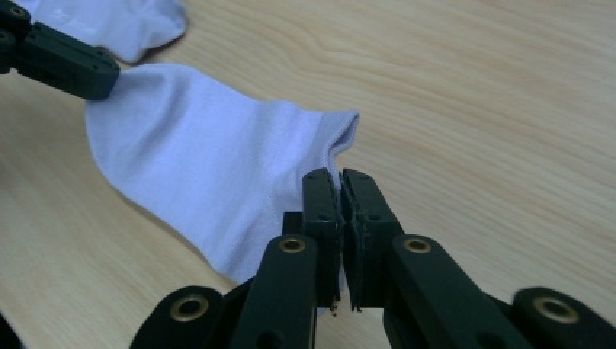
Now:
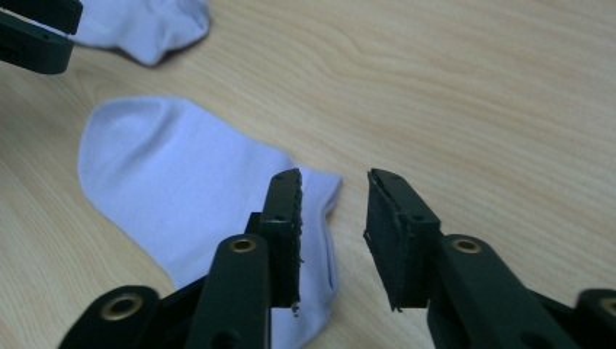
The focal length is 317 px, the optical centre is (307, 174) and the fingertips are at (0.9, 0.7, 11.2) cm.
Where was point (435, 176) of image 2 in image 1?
[379, 157]
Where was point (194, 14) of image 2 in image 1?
[172, 14]
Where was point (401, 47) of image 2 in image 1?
[358, 43]
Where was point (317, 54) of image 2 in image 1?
[283, 51]
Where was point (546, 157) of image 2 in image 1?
[476, 139]
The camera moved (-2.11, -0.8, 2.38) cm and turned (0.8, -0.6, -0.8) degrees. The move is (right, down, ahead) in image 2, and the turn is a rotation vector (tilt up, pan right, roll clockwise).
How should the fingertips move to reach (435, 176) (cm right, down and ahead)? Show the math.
Same point in image 1: (379, 157)
Lens distortion: small
Corrected for the turn = (379, 157) rotated by (-0.8, 0.6, 0.8) degrees = (383, 162)
Shift in x = 383 − 435 = -52 px
Pixels from centre = 383 − 307 = 76 px
Depth = (focal length × move right − pixels from centre × move ahead) / shift = (317 × (-2.11) − 76 × 2.38) / (-52) = (-668.87 − 180.88) / (-52) = -849.75 / (-52) = 16.3 cm
Right of the camera = (x − centre x) × depth / focal length = (435 − 307) × 16.3 / 317 = 6.6 cm
Down from the camera = (y − centre y) × depth / focal length = (176 − 174) × 16.3 / 317 = 0.1 cm
From the fingertips = (right, down, depth) − fingertips = (6.6, 0.1, 16.3) − (0.9, 0.7, 11.2) = (5.7, -0.6, 5.1) cm
Between the fingers? no
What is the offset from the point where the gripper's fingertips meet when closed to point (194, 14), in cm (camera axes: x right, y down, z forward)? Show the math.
Same point in image 1: (172, 14)
Lens distortion: small
Corrected for the turn = (172, 14) rotated by (-0.8, 0.6, 0.8) degrees = (179, 18)
Shift in x = 179 − 194 = -15 px
Pixels from centre = 179 − 307 = -128 px
Depth = (focal length × move right − pixels from centre × move ahead) / shift = (317 × (-2.11) − (-128) × 2.38) / (-15) = (-668.87 − (-304.64)) / (-15) = -364.23 / (-15) = 24.3 cm
Right of the camera = (x − centre x) × depth / focal length = (194 − 307) × 24.3 / 317 = -8.7 cm
Down from the camera = (y − centre y) × depth / focal length = (14 − 174) × 24.3 / 317 = -12.3 cm
From the fingertips = (right, down, depth) − fingertips = (-8.7, -12.3, 24.3) − (0.9, 0.7, 11.2) = (-9.6, -13.0, 13.1) cm
Between the fingers? no
